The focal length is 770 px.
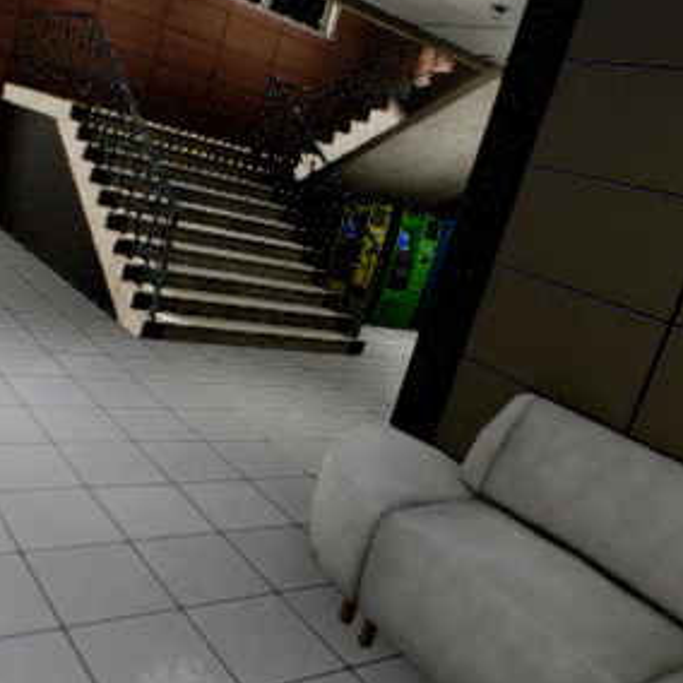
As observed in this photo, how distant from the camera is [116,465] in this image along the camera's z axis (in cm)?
411

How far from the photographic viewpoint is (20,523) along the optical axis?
3283 millimetres

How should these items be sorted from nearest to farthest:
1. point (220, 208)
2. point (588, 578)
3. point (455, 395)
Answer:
1. point (588, 578)
2. point (455, 395)
3. point (220, 208)

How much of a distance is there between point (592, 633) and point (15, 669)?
1914 millimetres

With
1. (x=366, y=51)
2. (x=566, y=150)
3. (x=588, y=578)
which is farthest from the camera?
(x=366, y=51)

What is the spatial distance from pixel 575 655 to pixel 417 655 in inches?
26.0

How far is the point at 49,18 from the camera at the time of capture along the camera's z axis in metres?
9.73

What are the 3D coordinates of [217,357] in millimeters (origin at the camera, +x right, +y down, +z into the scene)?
(-1121, 135, 6720)

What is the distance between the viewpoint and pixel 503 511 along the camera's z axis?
3.50 metres

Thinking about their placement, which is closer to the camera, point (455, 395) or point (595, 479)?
point (595, 479)

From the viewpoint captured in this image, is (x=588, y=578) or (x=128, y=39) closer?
(x=588, y=578)

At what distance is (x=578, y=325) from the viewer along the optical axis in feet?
11.8

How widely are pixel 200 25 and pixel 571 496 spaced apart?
9957mm

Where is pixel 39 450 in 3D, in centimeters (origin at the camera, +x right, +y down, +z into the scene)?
(-163, 58, 398)

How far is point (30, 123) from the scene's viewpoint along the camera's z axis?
9.17 meters

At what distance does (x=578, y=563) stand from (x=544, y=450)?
50 centimetres

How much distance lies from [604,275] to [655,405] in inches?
23.7

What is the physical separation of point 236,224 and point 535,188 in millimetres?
5208

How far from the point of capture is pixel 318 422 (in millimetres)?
5852

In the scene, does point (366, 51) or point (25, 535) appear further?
point (366, 51)

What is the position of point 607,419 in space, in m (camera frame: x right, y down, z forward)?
(1.12, 0.33, 3.46)

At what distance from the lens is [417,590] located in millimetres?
2993

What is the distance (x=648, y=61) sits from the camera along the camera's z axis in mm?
3438
